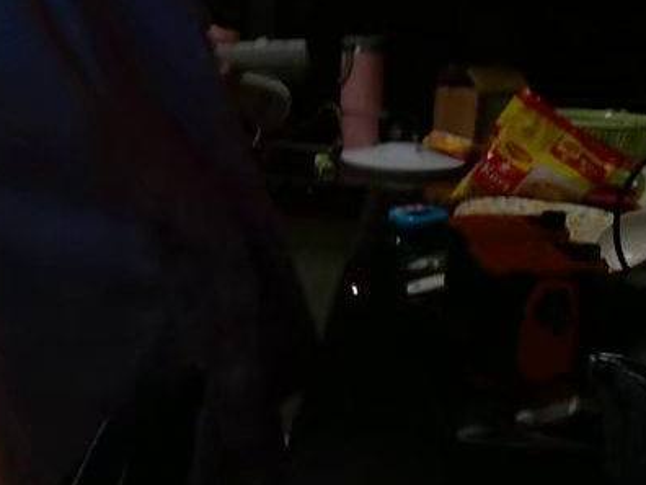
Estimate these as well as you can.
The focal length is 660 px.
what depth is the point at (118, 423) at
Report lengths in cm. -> Around 8.7 cm
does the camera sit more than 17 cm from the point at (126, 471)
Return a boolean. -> False
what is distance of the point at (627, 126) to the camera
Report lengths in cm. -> Around 84.7 cm
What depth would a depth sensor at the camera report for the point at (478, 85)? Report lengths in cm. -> Around 103.4 cm
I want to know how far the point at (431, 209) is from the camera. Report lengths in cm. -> Around 72.0 cm
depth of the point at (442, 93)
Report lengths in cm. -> Around 108.7 cm
